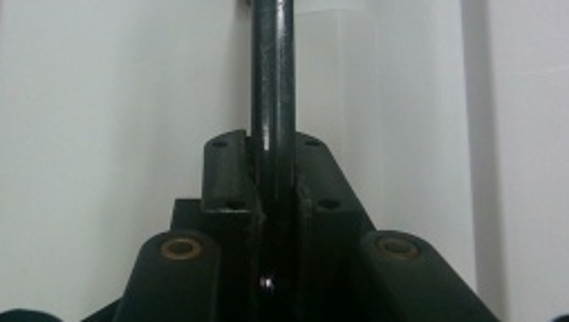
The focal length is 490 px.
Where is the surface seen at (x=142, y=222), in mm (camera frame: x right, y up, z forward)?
(-57, -25, 190)

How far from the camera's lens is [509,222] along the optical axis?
173 mm

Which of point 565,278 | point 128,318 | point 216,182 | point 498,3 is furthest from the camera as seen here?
point 498,3

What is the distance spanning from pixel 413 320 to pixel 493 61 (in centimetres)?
14.3

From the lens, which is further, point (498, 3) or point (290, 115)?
point (498, 3)

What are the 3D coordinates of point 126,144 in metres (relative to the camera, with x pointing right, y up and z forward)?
(-0.066, 0.007, 0.196)

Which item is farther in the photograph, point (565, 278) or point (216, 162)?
point (565, 278)

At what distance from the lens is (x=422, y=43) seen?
0.19 m

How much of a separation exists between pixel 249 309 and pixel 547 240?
0.12m

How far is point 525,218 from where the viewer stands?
172mm

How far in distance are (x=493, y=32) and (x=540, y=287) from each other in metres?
0.09

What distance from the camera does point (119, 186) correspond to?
0.635 feet

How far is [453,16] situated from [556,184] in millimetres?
68

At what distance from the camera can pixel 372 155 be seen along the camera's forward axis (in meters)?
0.18

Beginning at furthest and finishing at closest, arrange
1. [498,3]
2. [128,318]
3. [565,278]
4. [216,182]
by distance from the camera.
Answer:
1. [498,3]
2. [565,278]
3. [216,182]
4. [128,318]

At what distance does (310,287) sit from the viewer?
83 mm

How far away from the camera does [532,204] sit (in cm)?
17.3

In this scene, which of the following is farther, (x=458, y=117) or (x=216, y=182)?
(x=458, y=117)

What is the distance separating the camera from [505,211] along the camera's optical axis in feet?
0.57

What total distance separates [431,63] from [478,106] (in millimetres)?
22

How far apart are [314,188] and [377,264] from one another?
0.02 metres

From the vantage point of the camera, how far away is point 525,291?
0.17 meters

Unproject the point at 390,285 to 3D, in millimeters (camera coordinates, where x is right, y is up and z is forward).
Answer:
(14, -17, 70)
